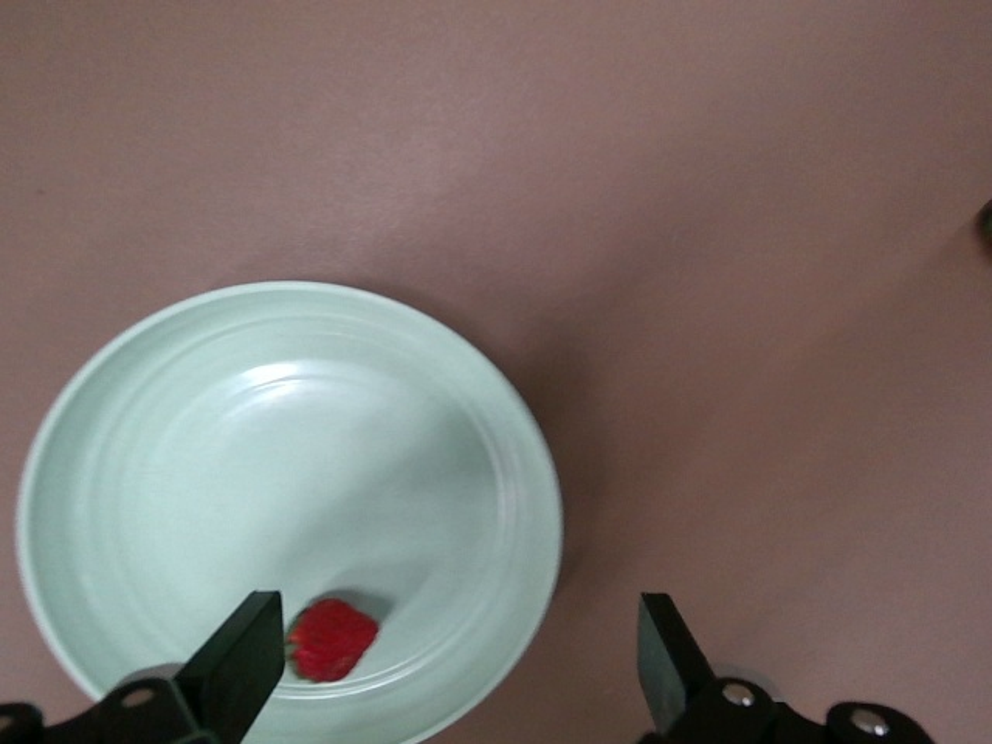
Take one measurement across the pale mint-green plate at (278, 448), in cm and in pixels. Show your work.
Actual span ≈ 20.0 cm
Edge pixels: (16, 513), (561, 513)
Span in pixels = 561 - 16 = 545 px
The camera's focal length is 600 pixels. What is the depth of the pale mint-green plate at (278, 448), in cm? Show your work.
Depth = focal length · actual span / span in pixels = 600 · 20.0 / 545 = 22.0 cm
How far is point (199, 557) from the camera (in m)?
0.241
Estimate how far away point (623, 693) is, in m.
0.280
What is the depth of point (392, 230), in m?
0.237
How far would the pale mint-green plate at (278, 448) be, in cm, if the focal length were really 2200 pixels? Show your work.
Depth = focal length · actual span / span in pixels = 2200 · 20.0 / 545 = 80.7 cm
